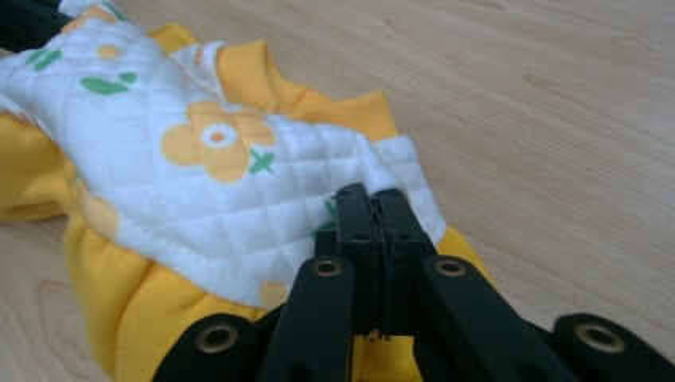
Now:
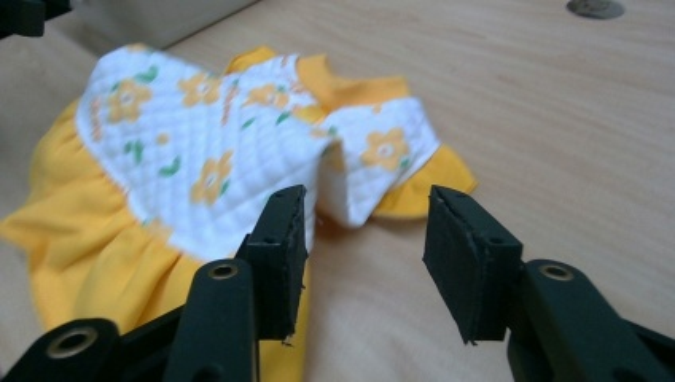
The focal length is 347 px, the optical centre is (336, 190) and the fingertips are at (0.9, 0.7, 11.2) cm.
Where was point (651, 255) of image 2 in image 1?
out of view
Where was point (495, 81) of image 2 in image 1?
[521, 85]
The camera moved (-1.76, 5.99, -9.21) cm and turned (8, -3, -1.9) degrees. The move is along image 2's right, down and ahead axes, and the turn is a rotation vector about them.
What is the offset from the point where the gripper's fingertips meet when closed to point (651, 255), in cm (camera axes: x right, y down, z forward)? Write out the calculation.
Same point in image 1: out of view, so can't triangulate
Depth ≈ 17.4 cm
Right of the camera = (x − centre x) × depth / focal length = (651 − 336) × 17.4 / 347 = 15.8 cm
Down from the camera = (y − centre y) × depth / focal length = (255 − 190) × 17.4 / 347 = 3.3 cm
Offset = (right, down, depth) − fingertips = (15.8, 3.3, 17.4) − (0.9, 0.7, 11.2) = (14.9, 2.6, 6.2) cm
Is that point where the fingertips would close? no
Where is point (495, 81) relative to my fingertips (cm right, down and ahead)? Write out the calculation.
Same point in image 1: (521, 85)
Lens distortion: small
With the camera's turn undone = (521, 85) rotated by (-8, 3, 1.9) degrees = (541, 140)
Parallax in y = 140 − 81 = 59 px
Pixels from centre = 140 − 190 = -50 px
Depth = (focal length × move down − pixels from centre × move ahead) / parallax = (347 × 5.99 − (-50) × (-9.21)) / 59 = (2078.53 − 460.5) / 59 = 1618.03 / 59 = 27.4 cm
Right of the camera = (x − centre x) × depth / focal length = (495 − 336) × 27.4 / 347 = 12.6 cm
Down from the camera = (y − centre y) × depth / focal length = (81 − 190) × 27.4 / 347 = -8.6 cm
Offset = (right, down, depth) − fingertips = (12.6, -8.6, 27.4) − (0.9, 0.7, 11.2) = (11.7, -9.3, 16.2) cm
Is that point where the fingertips would close? no
